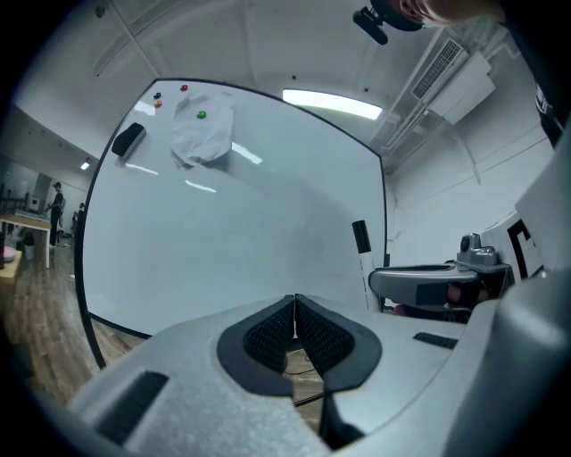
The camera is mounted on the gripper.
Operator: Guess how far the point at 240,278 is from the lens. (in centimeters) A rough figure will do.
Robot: Roughly 34 cm
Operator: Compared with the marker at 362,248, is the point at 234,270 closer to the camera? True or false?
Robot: False
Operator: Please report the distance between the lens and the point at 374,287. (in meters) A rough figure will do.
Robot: Roughly 0.13 m
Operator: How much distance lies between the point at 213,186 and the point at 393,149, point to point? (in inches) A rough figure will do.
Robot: Roughly 107 in
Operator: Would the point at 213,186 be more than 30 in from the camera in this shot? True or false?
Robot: False
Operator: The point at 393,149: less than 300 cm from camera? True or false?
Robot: True
